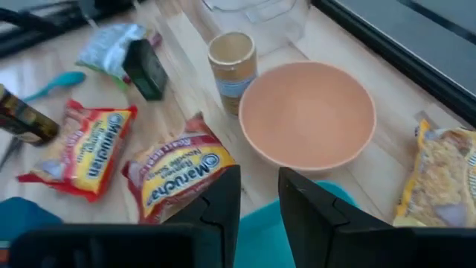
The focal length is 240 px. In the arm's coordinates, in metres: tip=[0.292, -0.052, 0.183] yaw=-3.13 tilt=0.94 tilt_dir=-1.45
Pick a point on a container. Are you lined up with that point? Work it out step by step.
Container: at (270, 19)
Going straight down, the gripper lands at: (272, 243)
Offset right in the picture ≈ 0.021 m
Offset up in the picture ≈ 0.304 m
Picture right, in the arm's axes = (cos(yaw), sin(yaw)) = (cos(-3.13), sin(-3.13)) = (-1.000, -0.012)
Picture up, in the arm's axes = (-sin(yaw), cos(yaw)) = (0.012, -1.000)
Move = offset right × picture right + offset up × picture up = 0.021 × (-1.000, -0.012) + 0.304 × (0.012, -1.000) = (-0.017, -0.304) m
Target = tip + move = (0.292, -0.052) + (-0.017, -0.304) = (0.275, -0.356) m
Length of the move = √((-0.017)² + (-0.304)²) = 0.304 m
Lined up (within 0.02 m)? 0.304 ≥ 0.02, so no
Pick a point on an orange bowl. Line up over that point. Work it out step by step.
Orange bowl: at (308, 121)
Going straight down, the gripper lands at: (272, 243)
Offset right in the picture ≈ 0.061 m
Offset up in the picture ≈ 0.152 m
Picture right, in the arm's axes = (cos(yaw), sin(yaw)) = (cos(-3.13), sin(-3.13)) = (-1.000, -0.012)
Picture up, in the arm's axes = (-sin(yaw), cos(yaw)) = (0.012, -1.000)
Move = offset right × picture right + offset up × picture up = 0.061 × (-1.000, -0.012) + 0.152 × (0.012, -1.000) = (-0.059, -0.153) m
Target = tip + move = (0.292, -0.052) + (-0.059, -0.153) = (0.233, -0.205) m
Length of the move = √((-0.059)² + (-0.153)²) = 0.164 m
Already lined up (within 0.02 m)? 0.164 ≥ 0.02, so no
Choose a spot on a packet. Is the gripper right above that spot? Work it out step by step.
Packet: at (171, 171)
Going straight down, the gripper lands at: (272, 243)
Offset right in the picture ≈ -0.108 m
Offset up in the picture ≈ 0.069 m
Picture right, in the arm's axes = (cos(yaw), sin(yaw)) = (cos(-3.13), sin(-3.13)) = (-1.000, -0.012)
Picture up, in the arm's axes = (-sin(yaw), cos(yaw)) = (0.012, -1.000)
Move = offset right × picture right + offset up × picture up = -0.108 × (-1.000, -0.012) + 0.069 × (0.012, -1.000) = (0.109, -0.068) m
Target = tip + move = (0.292, -0.052) + (0.109, -0.068) = (0.401, -0.120) m
Length of the move = √(0.109² + (-0.068)²) = 0.128 m
Lined up (within 0.02 m)? 0.128 ≥ 0.02, so no
